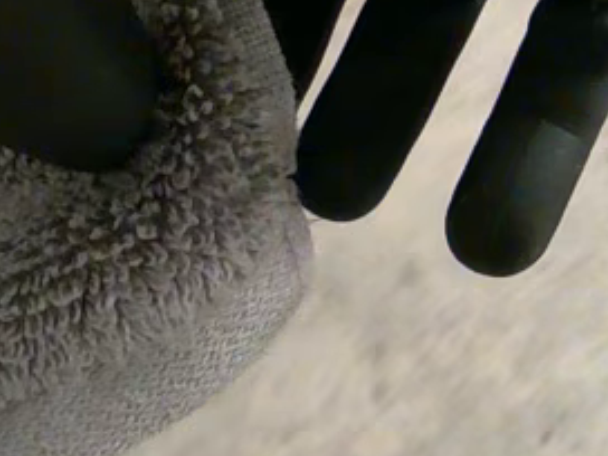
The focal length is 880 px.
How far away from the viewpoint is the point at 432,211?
58.0 centimetres

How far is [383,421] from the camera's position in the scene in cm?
54.5

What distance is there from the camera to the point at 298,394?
53.1cm

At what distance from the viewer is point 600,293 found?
0.61 m

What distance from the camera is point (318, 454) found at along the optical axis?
20.81 inches

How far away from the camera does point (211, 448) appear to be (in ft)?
1.67

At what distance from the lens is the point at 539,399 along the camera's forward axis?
0.58 meters

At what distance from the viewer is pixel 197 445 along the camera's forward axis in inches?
19.93

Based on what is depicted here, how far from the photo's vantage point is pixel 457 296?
0.58 meters
